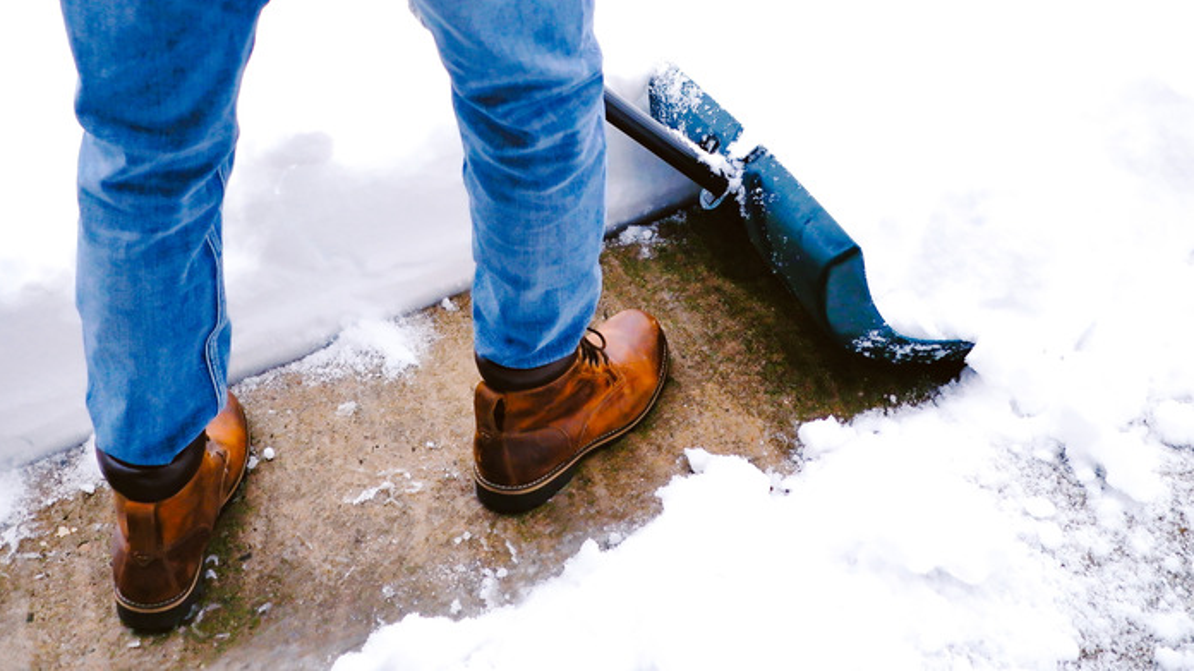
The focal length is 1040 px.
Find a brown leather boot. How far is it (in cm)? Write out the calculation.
Pixel: (175, 531)
Edge pixels: (126, 625), (241, 405)
Span in the image = sqrt((241 - 126)^2 + (625 - 405)^2) = 248 px
Real span ≈ 24.1 cm
Depth = focal length * real span / span in the image = 1040 * 24.1 / 248 = 101.1 cm
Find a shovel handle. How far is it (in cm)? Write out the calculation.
Pixel: (663, 143)
Edge pixels: (604, 98), (726, 191)
Span in the image = sqrt((726 - 604)^2 + (191 - 98)^2) = 153 px
Real span ≈ 17.7 cm
Depth = focal length * real span / span in the image = 1040 * 17.7 / 153 = 120.3 cm
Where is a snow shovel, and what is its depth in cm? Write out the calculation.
Pixel: (772, 217)
Edge pixels: (608, 93), (930, 364)
Span in the image = sqrt((930 - 608)^2 + (364 - 93)^2) = 421 px
Real span ≈ 47.4 cm
Depth = focal length * real span / span in the image = 1040 * 47.4 / 421 = 117.1 cm
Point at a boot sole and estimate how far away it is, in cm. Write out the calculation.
Pixel: (182, 603)
Edge pixels: (141, 634), (249, 429)
Span in the image = sqrt((249 - 141)^2 + (634 - 429)^2) = 232 px
Real span ≈ 22.7 cm
Depth = focal length * real span / span in the image = 1040 * 22.7 / 232 = 101.8 cm
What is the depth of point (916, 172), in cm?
123.3
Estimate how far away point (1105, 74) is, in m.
1.27
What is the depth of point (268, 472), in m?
1.15
